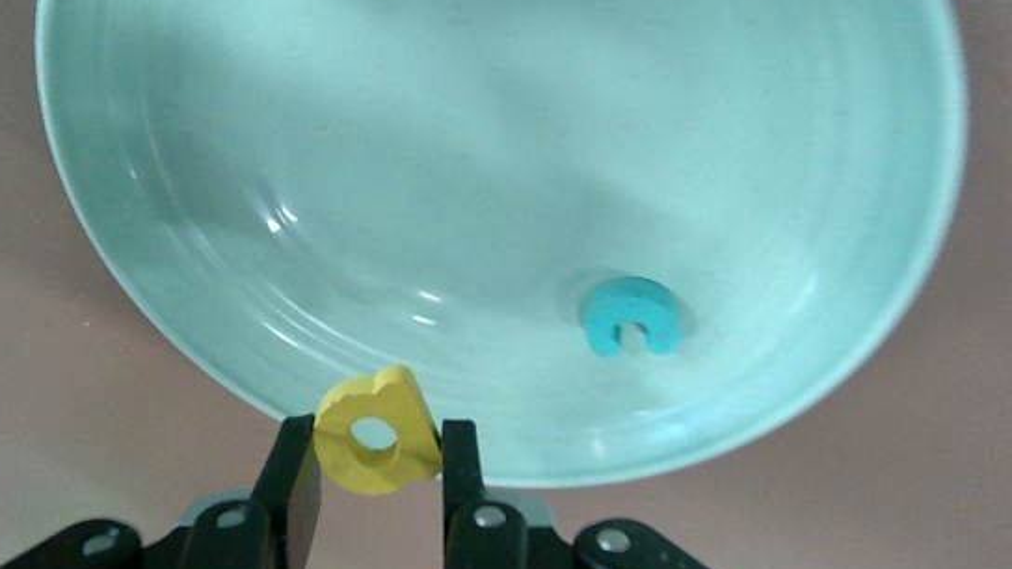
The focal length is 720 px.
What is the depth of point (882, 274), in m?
0.152
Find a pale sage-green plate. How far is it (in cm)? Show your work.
Pixel: (382, 12)
Edges: (41, 110), (964, 110)
Apparent span = 964 - 41 = 923 px
True span ≈ 19.0 cm
Depth = focal length × true span / apparent span = 720 × 19.0 / 923 = 14.8 cm
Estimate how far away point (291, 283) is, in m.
0.211
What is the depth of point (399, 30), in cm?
16.4
